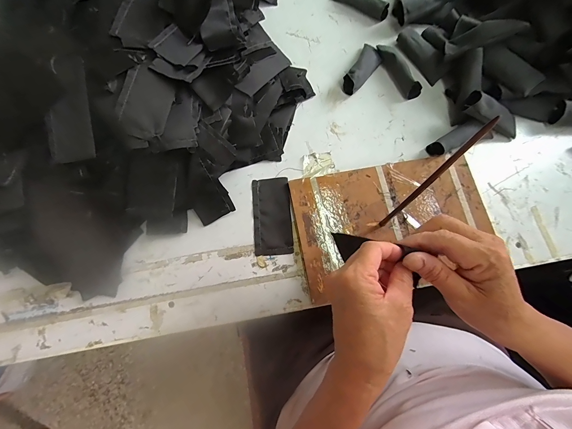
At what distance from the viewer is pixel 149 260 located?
15.29 inches

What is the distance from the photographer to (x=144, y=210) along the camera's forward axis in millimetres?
364

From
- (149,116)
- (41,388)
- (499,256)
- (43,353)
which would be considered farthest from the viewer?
(41,388)

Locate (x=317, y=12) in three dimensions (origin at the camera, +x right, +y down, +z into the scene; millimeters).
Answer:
(60, -380, 523)

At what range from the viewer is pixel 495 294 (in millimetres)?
210

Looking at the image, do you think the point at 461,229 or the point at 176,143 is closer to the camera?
the point at 461,229

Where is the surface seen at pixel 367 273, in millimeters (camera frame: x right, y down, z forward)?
(63, 46, 215)

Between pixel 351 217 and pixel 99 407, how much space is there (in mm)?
1199

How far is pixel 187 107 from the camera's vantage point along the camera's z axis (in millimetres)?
355

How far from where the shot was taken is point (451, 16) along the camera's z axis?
1.517ft

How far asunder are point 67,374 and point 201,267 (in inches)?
42.63

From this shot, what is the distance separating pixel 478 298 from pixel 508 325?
3.4cm

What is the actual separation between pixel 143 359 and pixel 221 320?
927 mm

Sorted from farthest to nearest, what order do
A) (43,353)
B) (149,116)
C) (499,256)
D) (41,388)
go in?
(41,388), (43,353), (149,116), (499,256)

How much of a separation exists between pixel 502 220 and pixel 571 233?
0.323 feet

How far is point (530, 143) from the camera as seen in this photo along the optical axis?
17.40 inches

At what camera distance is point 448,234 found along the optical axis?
0.226m

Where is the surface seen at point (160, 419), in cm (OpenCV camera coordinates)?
(-45.7, 74.7, 101.3)

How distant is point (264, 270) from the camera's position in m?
0.388

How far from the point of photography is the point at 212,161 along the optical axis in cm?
38.9

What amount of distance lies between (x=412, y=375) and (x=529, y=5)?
0.544 metres

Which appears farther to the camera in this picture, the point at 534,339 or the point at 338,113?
the point at 338,113
